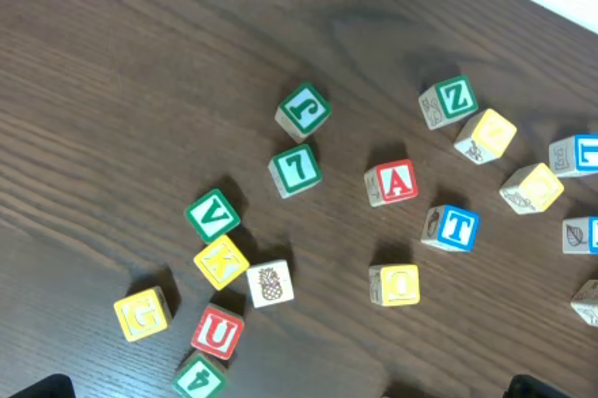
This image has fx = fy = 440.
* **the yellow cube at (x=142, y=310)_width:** 1.4 inches.
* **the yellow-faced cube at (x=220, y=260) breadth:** 1.2 inches.
